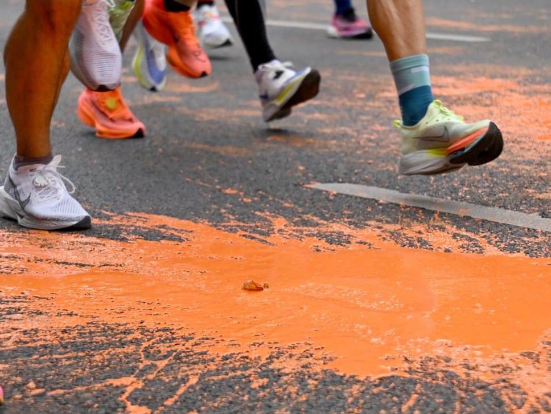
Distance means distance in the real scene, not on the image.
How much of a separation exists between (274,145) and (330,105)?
984 mm

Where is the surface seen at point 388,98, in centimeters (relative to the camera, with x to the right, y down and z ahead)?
(58, -56, 590)

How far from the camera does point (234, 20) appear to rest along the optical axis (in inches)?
213

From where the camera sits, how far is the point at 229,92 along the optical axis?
6.27 meters

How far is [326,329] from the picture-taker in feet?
8.28

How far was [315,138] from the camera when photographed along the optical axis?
4950mm

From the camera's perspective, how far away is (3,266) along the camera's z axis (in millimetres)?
3049

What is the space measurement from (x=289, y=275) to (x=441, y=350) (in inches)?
26.3

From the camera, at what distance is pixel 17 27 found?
11.2ft

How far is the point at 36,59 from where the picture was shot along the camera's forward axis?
3.38 meters

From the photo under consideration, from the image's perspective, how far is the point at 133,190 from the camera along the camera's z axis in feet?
13.2

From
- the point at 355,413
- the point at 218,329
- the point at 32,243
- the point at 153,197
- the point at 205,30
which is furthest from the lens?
the point at 205,30

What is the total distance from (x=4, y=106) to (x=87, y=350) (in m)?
3.44

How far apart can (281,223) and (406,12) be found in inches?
34.6

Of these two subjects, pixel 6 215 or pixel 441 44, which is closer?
pixel 6 215

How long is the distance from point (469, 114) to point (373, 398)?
3380 millimetres

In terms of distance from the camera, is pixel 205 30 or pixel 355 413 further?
pixel 205 30

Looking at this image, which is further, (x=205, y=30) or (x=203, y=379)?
(x=205, y=30)

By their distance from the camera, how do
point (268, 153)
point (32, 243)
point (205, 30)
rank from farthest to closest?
1. point (205, 30)
2. point (268, 153)
3. point (32, 243)

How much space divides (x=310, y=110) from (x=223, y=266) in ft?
8.73

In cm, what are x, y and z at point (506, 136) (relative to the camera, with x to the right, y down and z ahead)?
(98, -30, 486)

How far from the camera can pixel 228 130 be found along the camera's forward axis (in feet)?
17.0

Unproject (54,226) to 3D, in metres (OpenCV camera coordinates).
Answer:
(-0.67, 0.06, 3.45)
